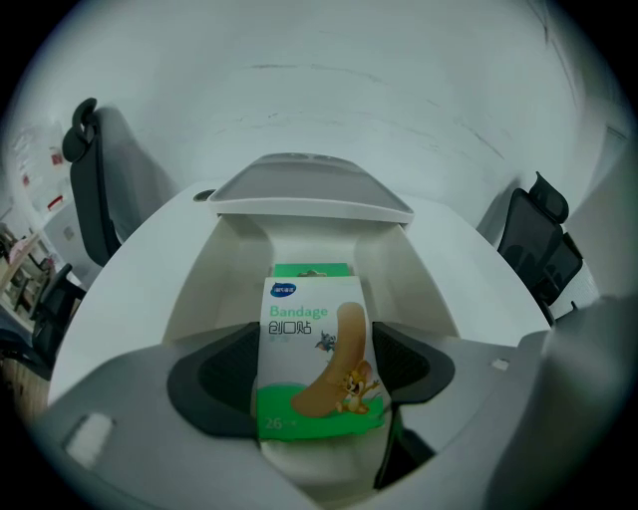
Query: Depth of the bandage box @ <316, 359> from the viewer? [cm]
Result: 7.7 centimeters
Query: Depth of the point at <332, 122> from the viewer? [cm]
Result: 31.7 centimeters
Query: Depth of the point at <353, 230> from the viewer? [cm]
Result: 17.7 centimeters
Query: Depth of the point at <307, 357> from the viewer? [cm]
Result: 7.7 centimeters
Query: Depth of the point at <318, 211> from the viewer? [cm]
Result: 12.5 centimeters
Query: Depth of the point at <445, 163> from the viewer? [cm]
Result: 38.6 centimeters
